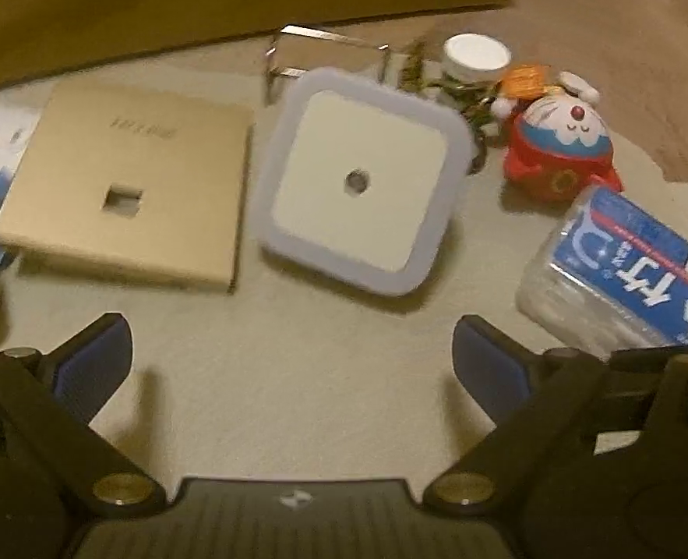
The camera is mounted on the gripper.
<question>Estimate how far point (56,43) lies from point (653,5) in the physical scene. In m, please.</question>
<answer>Around 0.419 m, point to point.</answer>
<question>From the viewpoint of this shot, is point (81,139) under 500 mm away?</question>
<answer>yes</answer>
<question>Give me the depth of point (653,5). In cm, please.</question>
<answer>The camera is 37.0 cm from point (653,5).</answer>
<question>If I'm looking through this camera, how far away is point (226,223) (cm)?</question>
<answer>20.5 cm, roughly.</answer>
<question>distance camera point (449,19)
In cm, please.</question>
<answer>31.8 cm.</answer>
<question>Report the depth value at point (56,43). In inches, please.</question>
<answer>Roughly 9.3 in.</answer>
